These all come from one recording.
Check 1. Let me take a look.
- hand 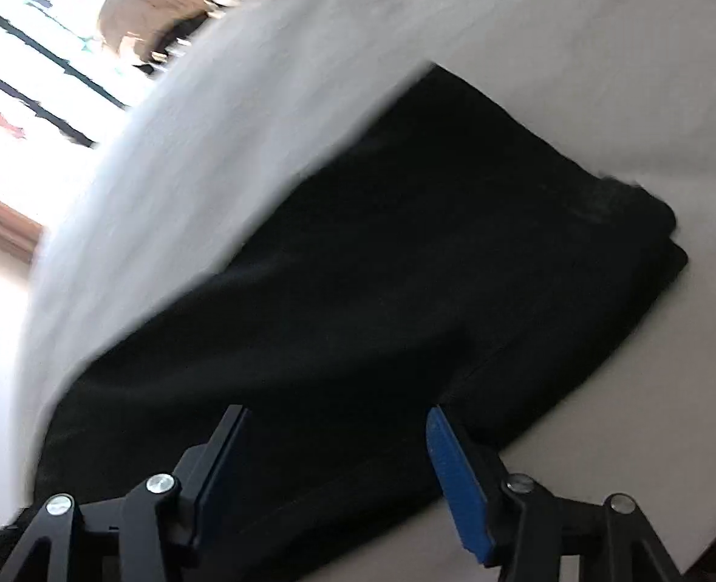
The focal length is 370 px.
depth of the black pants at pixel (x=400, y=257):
181 millimetres.
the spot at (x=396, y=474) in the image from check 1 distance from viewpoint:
139 millimetres.
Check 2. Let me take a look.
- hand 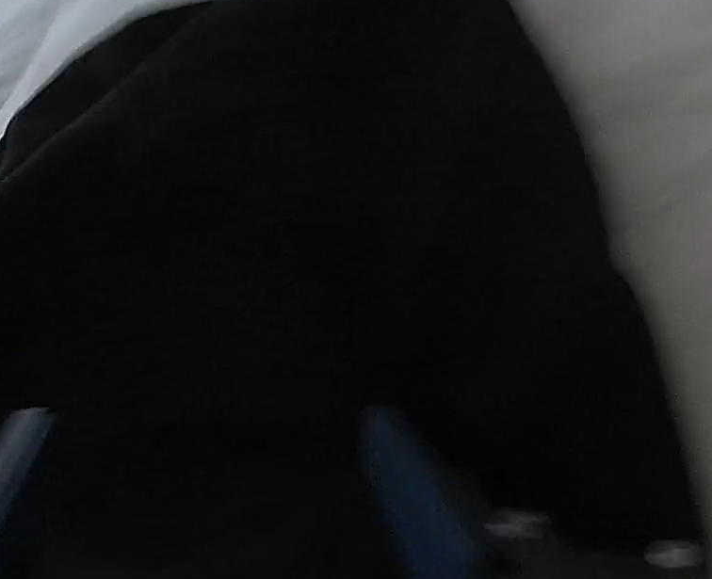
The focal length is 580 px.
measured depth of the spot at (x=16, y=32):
442 millimetres.
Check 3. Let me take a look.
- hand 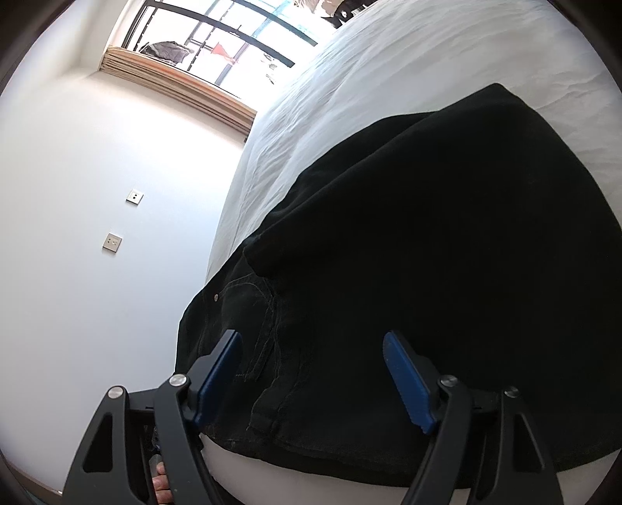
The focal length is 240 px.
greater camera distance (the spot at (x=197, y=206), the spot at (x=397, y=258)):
The spot at (x=197, y=206).
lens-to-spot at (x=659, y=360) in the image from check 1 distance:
106 millimetres.
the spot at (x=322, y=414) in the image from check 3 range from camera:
135 millimetres.
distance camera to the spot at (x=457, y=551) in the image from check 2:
78 millimetres.
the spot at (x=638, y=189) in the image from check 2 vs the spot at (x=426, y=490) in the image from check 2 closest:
The spot at (x=426, y=490) in the image from check 2.
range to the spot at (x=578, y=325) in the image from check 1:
124 millimetres.
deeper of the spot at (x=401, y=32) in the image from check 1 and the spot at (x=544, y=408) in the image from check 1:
The spot at (x=401, y=32) in the image from check 1.
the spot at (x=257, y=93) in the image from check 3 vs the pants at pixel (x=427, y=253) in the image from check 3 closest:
The pants at pixel (x=427, y=253) in the image from check 3.
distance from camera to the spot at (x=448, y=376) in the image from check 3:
72 millimetres.
